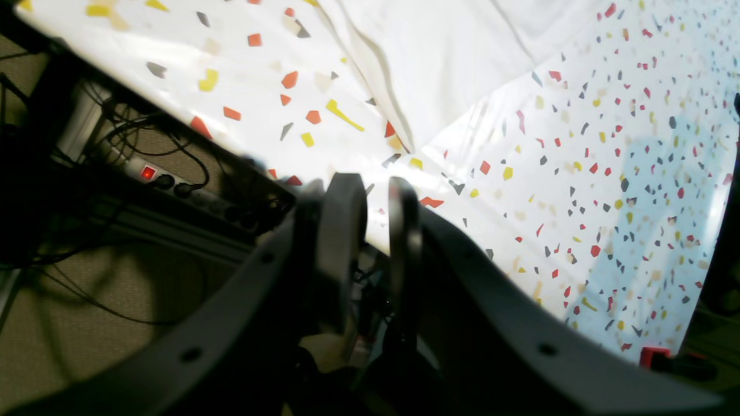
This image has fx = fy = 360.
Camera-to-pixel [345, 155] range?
I'd estimate 231 millimeters.
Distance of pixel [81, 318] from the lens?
About 780 millimeters from the camera.
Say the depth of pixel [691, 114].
Approximately 437 millimeters.
